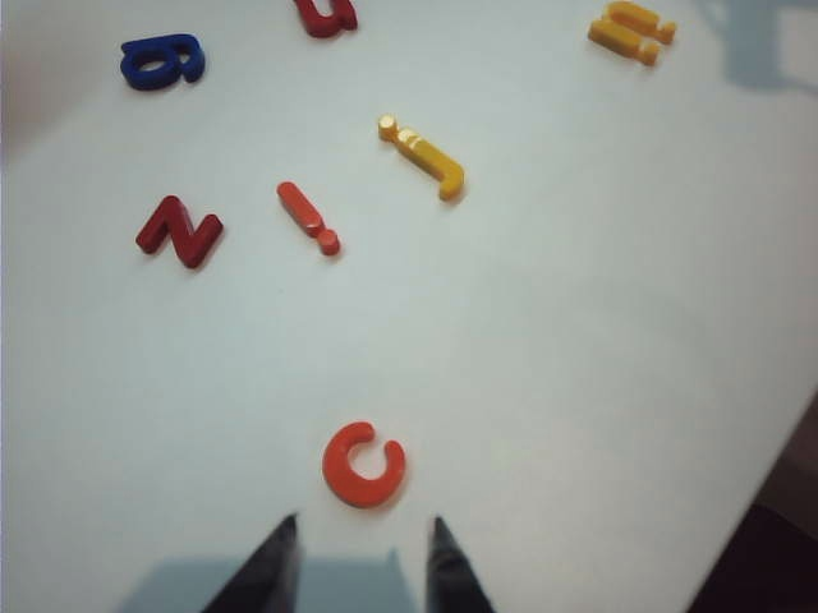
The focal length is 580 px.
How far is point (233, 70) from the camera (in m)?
0.235
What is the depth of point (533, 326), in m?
0.189
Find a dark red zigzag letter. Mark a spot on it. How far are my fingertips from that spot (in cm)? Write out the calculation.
Where the fingertips would meet: pixel (363, 540), depth: about 9.5 cm
Dark red zigzag letter: pixel (169, 220), depth: about 20.2 cm
Ahead = object depth - fingertip depth = 20.2 - 9.5 = 10.7 cm
Right of the fingertips: about -7.7 cm
Down from the fingertips: about -6.8 cm
Straight-line distance = sqrt(ahead^2 + right^2 + down^2) = sqrt(10.7^2 + (-7.7)^2 + (-6.8)^2) = 14.8 cm
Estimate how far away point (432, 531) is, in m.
0.165
